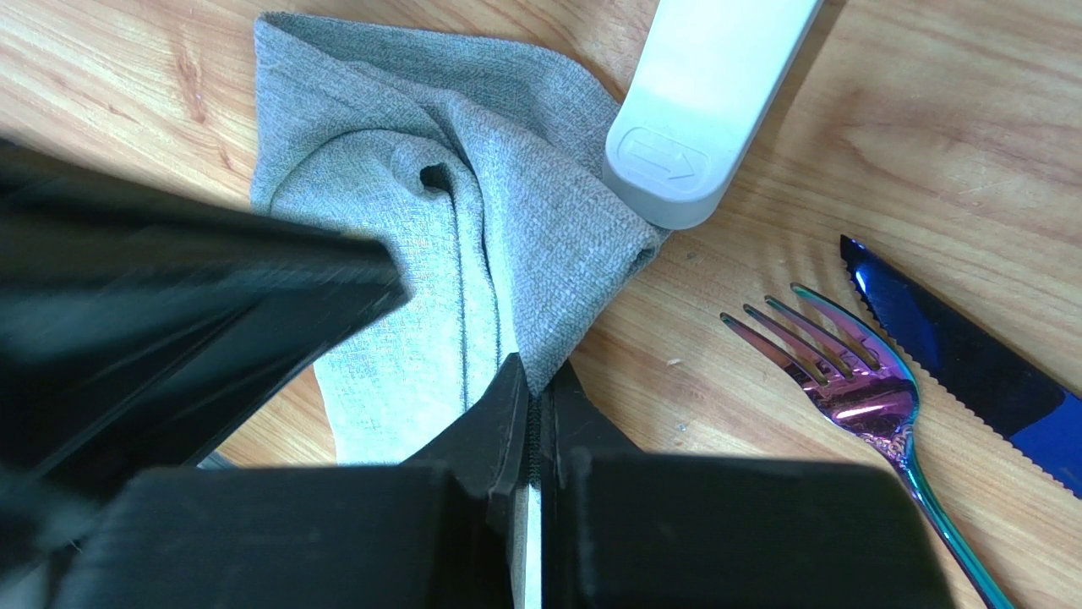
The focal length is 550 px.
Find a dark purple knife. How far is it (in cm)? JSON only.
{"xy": [1027, 407], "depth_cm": 13.2}
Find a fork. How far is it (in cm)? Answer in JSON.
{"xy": [855, 379], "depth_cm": 14.9}
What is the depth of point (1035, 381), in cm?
12.9
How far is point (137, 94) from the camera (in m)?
0.243
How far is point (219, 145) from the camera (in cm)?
23.3
